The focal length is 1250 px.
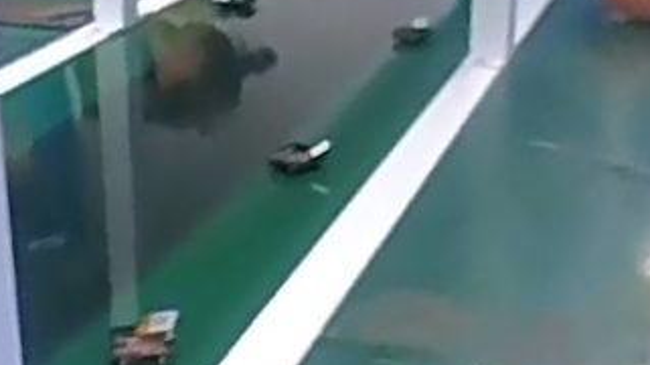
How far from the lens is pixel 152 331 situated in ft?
2.391

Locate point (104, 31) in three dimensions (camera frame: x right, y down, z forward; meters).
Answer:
(-0.263, -0.180, 1.469)

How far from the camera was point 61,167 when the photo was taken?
1.526 metres

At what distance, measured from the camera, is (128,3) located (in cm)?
147.0

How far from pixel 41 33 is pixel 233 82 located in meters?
1.156

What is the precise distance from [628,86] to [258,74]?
1257mm

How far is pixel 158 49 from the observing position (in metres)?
2.664

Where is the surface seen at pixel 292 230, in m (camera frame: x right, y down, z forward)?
(-0.028, 0.041, 1.078)

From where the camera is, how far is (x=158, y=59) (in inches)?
105.68

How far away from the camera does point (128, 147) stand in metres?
1.521

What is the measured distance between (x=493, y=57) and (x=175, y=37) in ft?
4.864

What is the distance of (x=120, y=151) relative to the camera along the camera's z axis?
1524 millimetres

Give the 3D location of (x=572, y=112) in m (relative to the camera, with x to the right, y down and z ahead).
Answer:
(0.335, -0.095, 1.731)

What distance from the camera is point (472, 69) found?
1328mm

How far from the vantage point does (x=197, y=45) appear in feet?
8.750
